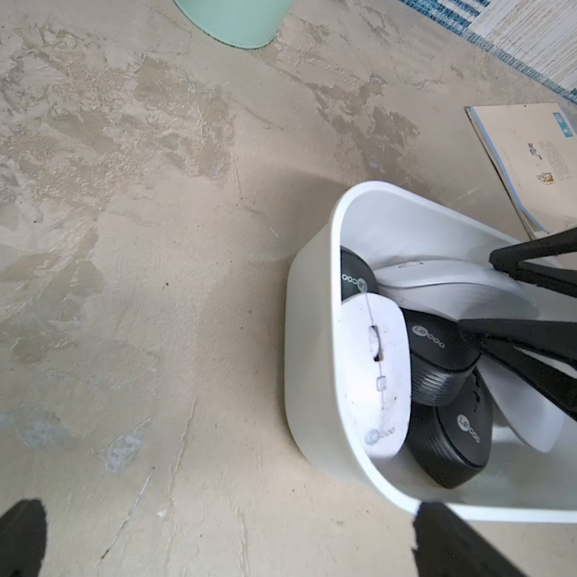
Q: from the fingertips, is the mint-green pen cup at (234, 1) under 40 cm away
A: yes
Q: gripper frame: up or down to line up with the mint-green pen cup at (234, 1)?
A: up
